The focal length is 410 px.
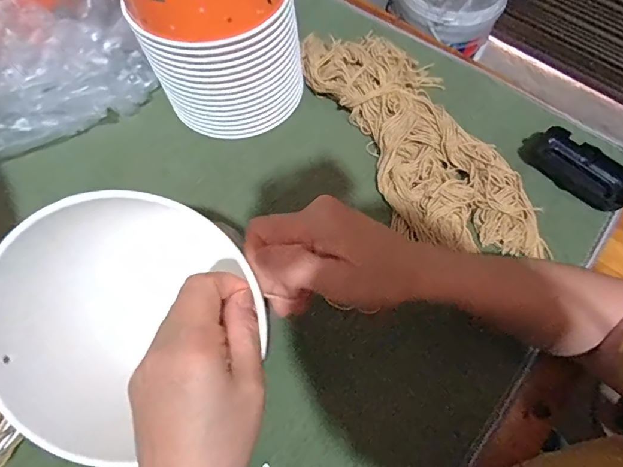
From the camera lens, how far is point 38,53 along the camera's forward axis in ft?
1.428

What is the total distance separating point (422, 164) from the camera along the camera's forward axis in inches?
17.27

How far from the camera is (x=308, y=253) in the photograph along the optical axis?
0.774 ft

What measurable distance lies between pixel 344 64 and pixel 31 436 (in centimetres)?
44.0

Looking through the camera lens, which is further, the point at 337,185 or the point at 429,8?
the point at 429,8

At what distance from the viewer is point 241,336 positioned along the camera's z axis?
238 millimetres

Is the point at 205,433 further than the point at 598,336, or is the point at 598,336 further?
the point at 598,336

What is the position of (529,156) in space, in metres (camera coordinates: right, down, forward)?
(0.251, -0.088, 0.449)

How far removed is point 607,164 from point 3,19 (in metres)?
0.635

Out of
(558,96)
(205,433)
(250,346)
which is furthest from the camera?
(558,96)

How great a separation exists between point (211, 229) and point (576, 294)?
0.902 feet

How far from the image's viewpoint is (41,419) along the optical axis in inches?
9.99

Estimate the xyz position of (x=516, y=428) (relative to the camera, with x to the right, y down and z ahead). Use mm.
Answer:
(180, 172, 344)

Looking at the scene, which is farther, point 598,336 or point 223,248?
point 598,336

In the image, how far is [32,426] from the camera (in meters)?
0.254

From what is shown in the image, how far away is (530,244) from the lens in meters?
0.402

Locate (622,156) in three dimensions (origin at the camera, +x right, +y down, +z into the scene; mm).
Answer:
(365, -91, 450)

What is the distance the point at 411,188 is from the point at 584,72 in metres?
1.396

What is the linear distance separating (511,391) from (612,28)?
4.693ft

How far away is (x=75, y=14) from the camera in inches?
18.18

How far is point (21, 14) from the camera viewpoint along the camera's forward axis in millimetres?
428

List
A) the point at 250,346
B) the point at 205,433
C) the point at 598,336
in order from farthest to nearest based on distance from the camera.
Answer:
the point at 598,336 → the point at 250,346 → the point at 205,433

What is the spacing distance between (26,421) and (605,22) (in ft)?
5.537
